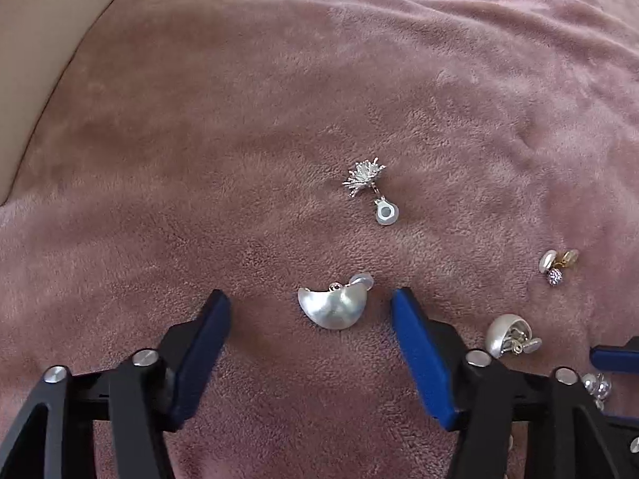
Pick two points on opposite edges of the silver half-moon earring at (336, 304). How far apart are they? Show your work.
Physical span ≈ 2.4 cm
Endpoints: (304, 313), (367, 297)
Span in pixels = √((367 − 304)² + (313 − 297)²) = 65 px
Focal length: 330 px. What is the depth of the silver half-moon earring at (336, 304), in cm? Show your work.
Distance from the camera = focal length × physical span ÷ span in pixels = 330 × 2.4 ÷ 65 = 12.2 cm
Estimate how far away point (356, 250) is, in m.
0.125
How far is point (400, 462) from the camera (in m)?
0.091
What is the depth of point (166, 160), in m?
0.138
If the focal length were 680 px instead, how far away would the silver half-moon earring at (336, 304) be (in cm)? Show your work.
Distance from the camera = focal length × physical span ÷ span in pixels = 680 × 2.4 ÷ 65 = 25.1 cm
